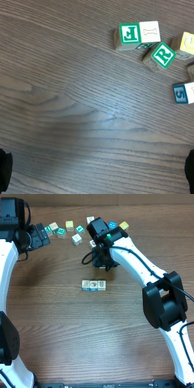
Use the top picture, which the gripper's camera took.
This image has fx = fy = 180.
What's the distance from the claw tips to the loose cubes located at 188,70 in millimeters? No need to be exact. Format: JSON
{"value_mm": 259}
